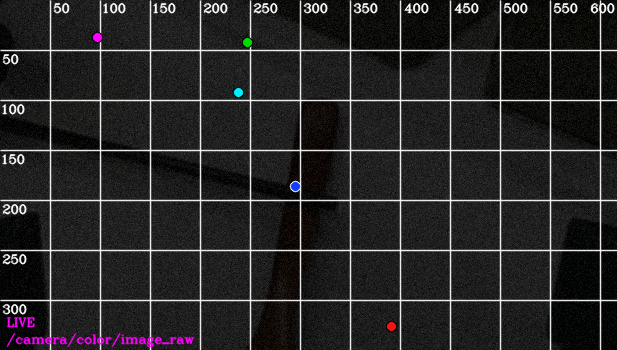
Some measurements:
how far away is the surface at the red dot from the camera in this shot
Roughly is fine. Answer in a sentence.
In this image, the depth of the surface at the red dot is roughly 0.15 metres.
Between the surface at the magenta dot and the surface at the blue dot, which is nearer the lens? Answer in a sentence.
For the surface at the blue dot versus the surface at the magenta dot, closer to the camera is the surface at the blue dot.
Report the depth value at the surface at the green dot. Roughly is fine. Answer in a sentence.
From the viewpoint of this photo, the surface at the green dot is 0.26 metres away.
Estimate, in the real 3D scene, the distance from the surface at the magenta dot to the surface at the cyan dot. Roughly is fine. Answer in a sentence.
From the surface at the magenta dot to the surface at the cyan dot it is 0.10 metres.
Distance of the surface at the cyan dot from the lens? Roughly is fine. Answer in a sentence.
The estimated depth of the surface at the cyan dot from the camera is 0.23 metres.
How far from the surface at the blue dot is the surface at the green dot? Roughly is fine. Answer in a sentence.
The distance from the surface at the green dot to the surface at the blue dot is 0.10 metres.
